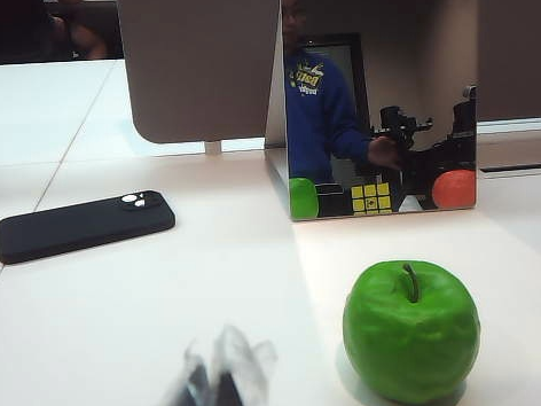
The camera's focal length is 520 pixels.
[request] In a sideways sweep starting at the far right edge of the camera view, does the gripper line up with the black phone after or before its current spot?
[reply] after
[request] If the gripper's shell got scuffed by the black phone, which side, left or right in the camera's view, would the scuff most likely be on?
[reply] left
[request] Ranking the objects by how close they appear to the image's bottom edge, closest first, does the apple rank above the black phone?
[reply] yes
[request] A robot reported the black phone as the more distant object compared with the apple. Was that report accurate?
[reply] yes
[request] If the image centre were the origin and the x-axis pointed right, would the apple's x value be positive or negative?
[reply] positive
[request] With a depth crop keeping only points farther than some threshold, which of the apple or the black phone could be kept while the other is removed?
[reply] the black phone
